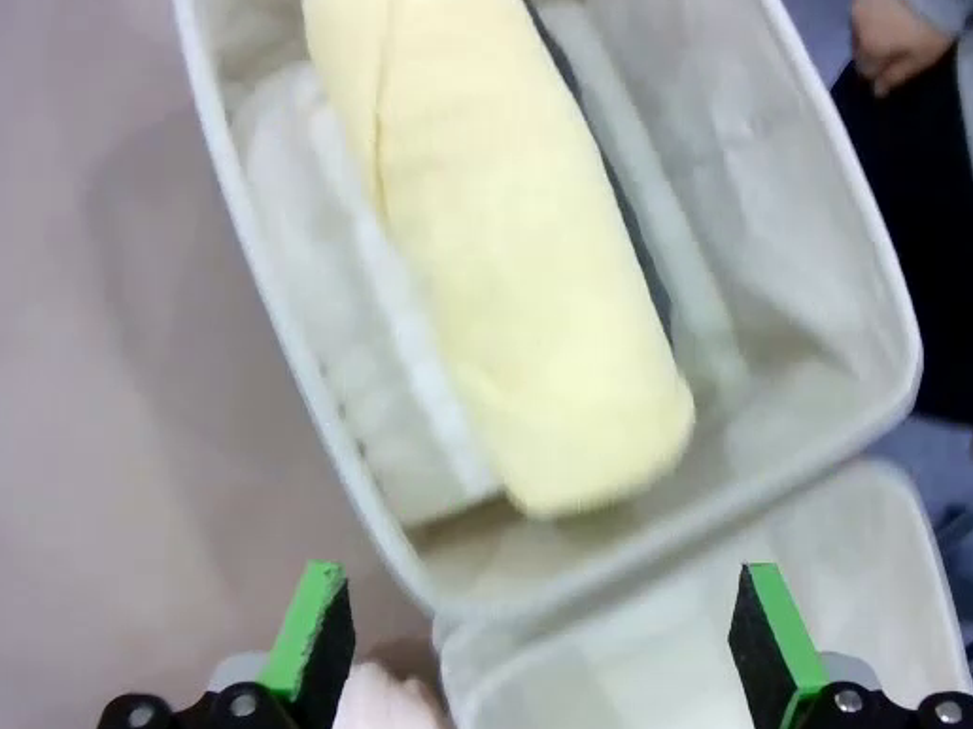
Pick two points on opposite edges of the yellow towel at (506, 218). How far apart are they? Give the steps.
Physical size ≈ 7.7 cm
Edges: (404, 263), (607, 175)
Apparent size = √((607 − 404)² + (263 − 175)²) = 221 px
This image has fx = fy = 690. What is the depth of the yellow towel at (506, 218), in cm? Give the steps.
Distance = focal length × physical size / apparent size = 690 × 7.7 / 221 = 24.0 cm
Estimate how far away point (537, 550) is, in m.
0.250
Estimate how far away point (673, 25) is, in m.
0.299
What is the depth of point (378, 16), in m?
0.201
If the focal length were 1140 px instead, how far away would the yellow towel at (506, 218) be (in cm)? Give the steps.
Distance = focal length × physical size / apparent size = 1140 × 7.7 / 221 = 39.7 cm
